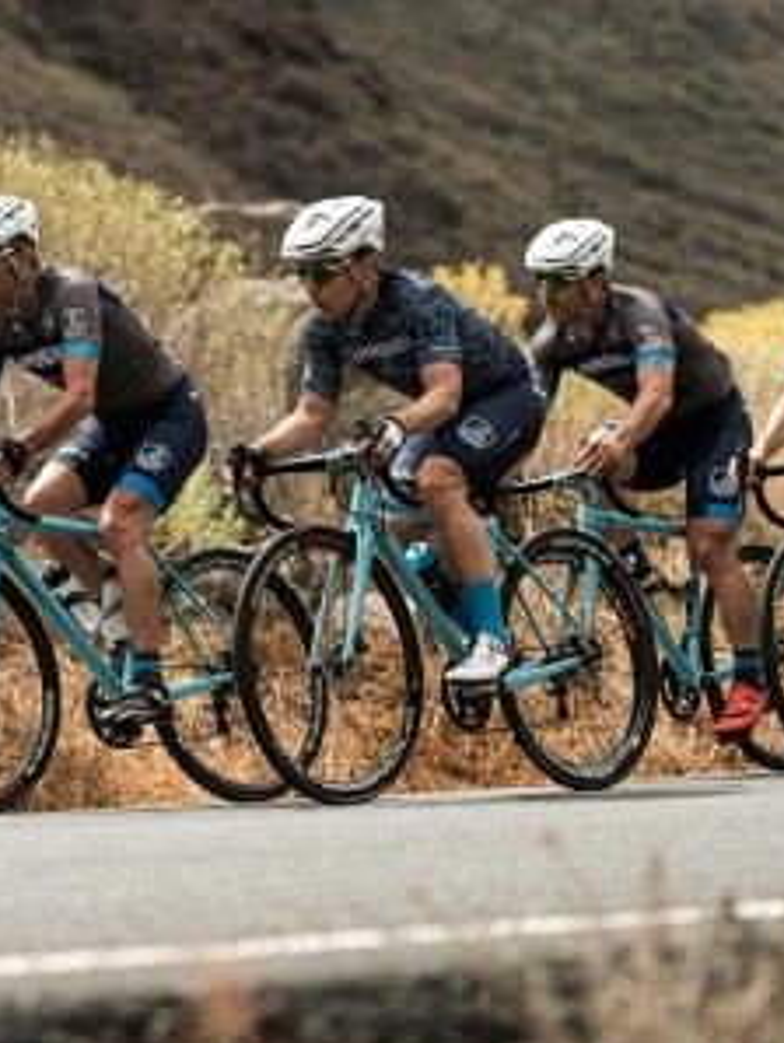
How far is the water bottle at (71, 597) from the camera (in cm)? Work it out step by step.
Opposite edges: (45, 565), (99, 627)
Real span ≈ 30.5 cm
Apparent span = √((99 - 45)² + (627 - 565)²) = 82 px
Focal length ≈ 2930 px
Depth = focal length × real span / apparent span = 2930 × 30.5 / 82 = 1089.8 cm
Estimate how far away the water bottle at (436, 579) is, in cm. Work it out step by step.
Opposite edges: (415, 543), (460, 616)
Real span ≈ 31.9 cm
Apparent span = √((460 - 415)² + (616 - 543)²) = 86 px
Depth = focal length × real span / apparent span = 2930 × 31.9 / 86 = 1086.8 cm
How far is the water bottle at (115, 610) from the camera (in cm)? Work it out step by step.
Opposite edges: (107, 565), (120, 644)
Real span ≈ 29.3 cm
Apparent span = √((120 - 107)² + (644 - 565)²) = 80 px
Depth = focal length × real span / apparent span = 2930 × 29.3 / 80 = 1073.1 cm
